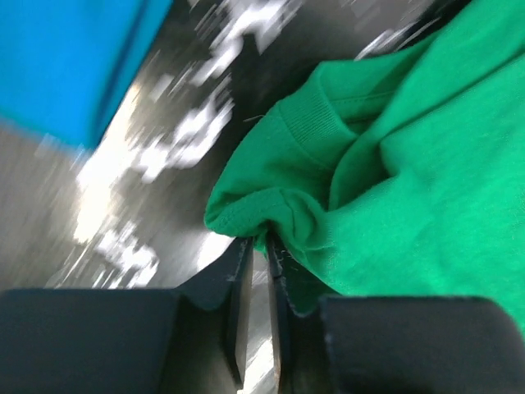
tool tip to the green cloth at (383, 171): 6.3 centimeters
